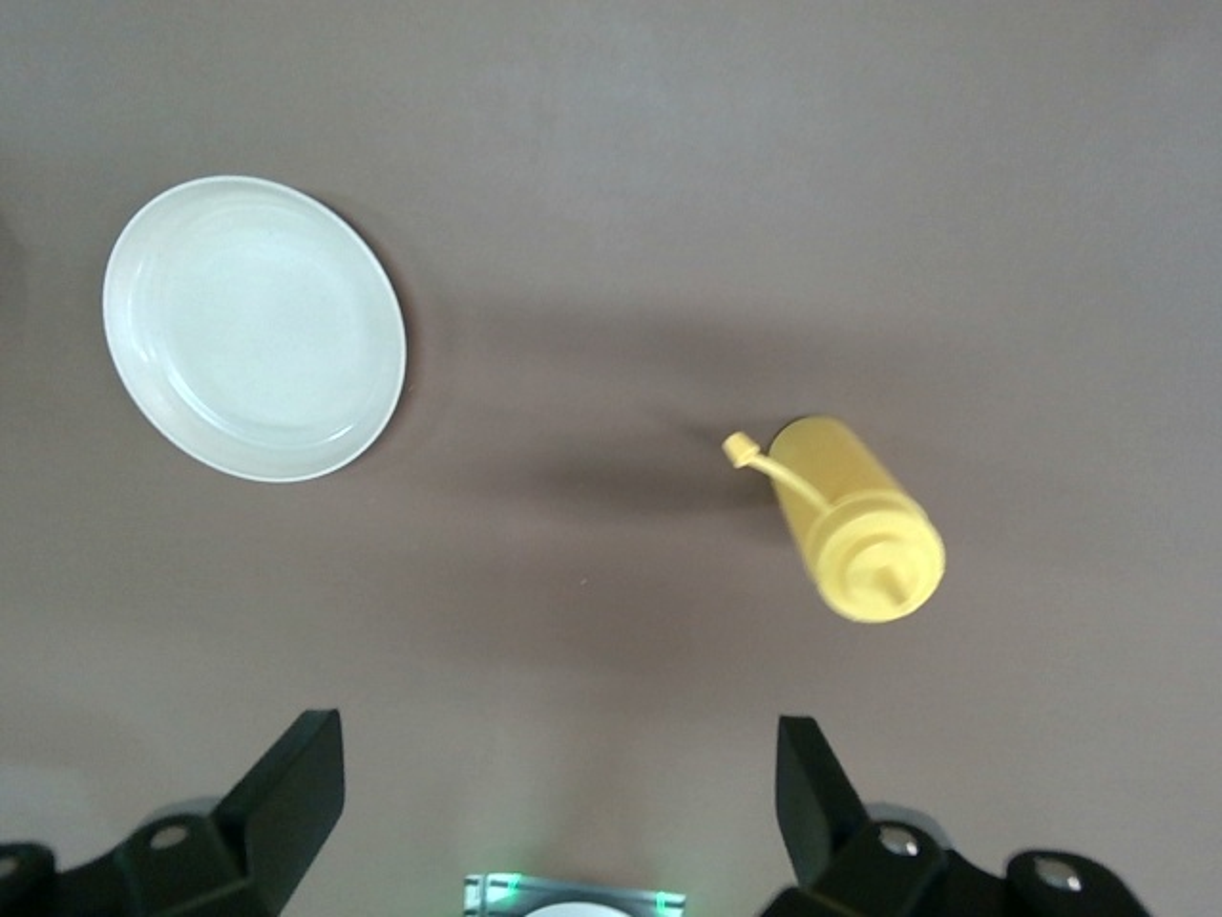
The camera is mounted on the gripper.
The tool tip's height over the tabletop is 35.7 centimetres.
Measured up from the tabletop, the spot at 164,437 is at 0.0 centimetres.
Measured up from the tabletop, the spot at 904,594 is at 17.5 centimetres.
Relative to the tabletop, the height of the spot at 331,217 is 2.0 centimetres.
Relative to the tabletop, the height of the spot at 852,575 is 17.1 centimetres.
